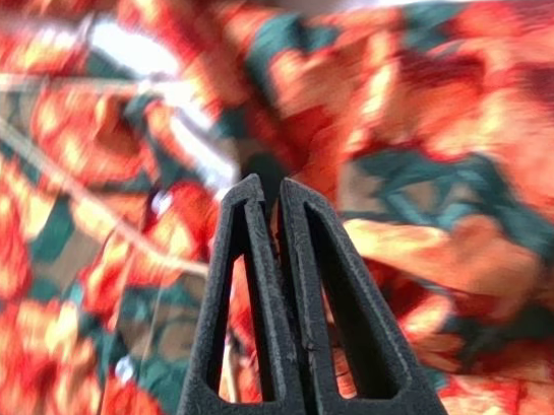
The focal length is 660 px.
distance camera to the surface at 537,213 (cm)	27.5
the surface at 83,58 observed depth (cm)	40.4
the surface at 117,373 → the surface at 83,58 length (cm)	19.8
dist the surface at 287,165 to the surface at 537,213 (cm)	11.5
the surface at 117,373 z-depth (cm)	39.6
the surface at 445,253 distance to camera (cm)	27.6
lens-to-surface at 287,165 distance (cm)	32.4
